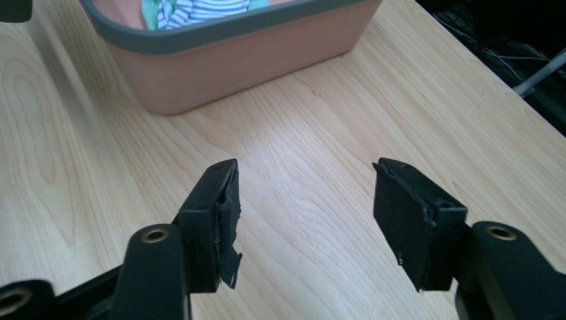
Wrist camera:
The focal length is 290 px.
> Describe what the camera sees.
The view looks down on a light wood-grain surface, with two black gripper fingers reaching in from the bottom corners. A pink container with a grey rim and some striped fabric inside stands near the top. Beyond the edge of the surface at the upper right is a dark area with some cables.
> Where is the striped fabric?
Inside the pink container
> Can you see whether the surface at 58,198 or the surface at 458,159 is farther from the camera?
The surface at 458,159
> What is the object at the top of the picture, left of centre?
It is a pink plastic bin with a grey rim.
